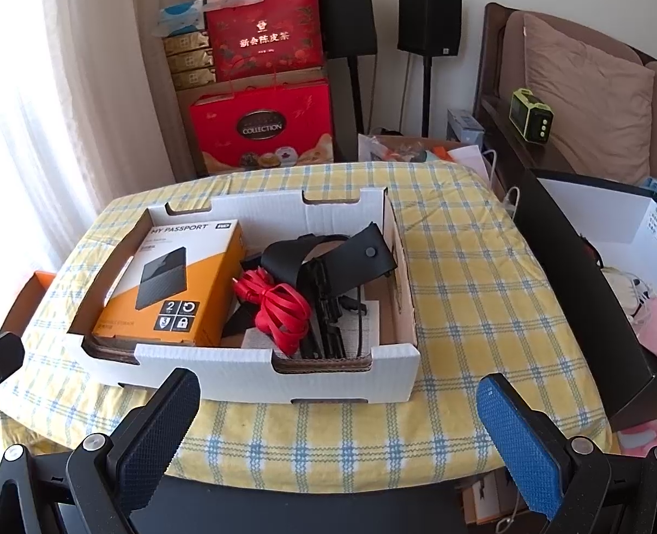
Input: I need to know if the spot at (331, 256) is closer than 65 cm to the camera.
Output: Yes.
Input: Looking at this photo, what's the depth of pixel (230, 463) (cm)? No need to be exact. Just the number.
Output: 18
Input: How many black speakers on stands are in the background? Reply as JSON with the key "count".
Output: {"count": 2}
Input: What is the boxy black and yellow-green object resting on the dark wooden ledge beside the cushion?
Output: It looks like a small portable electronic device, such as a radio or speaker.
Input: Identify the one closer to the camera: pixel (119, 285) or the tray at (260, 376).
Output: tray at (260, 376)
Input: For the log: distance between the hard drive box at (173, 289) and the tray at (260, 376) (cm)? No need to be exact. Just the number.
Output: 11
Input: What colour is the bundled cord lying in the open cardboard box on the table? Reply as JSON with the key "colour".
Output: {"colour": "red"}
